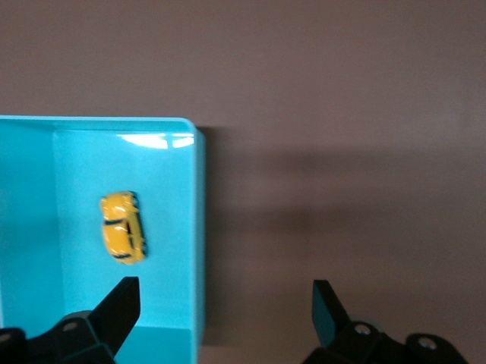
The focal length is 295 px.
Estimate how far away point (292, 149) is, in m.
0.41
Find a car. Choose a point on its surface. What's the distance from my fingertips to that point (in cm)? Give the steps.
Where the fingertips would meet: at (227, 296), depth ≈ 16.4 cm
Car: at (123, 228), depth ≈ 39.8 cm
Forward = object depth - fingertip depth = 39.8 - 16.4 = 23.4 cm
Right of the fingertips ≈ -15.5 cm
Down from the fingertips ≈ -0.3 cm
Distance = √(forward² + right² + down²) = √(23.4² + (-15.5)² + (-0.3)²) = 28.1 cm
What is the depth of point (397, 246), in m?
0.42
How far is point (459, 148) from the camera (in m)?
0.40
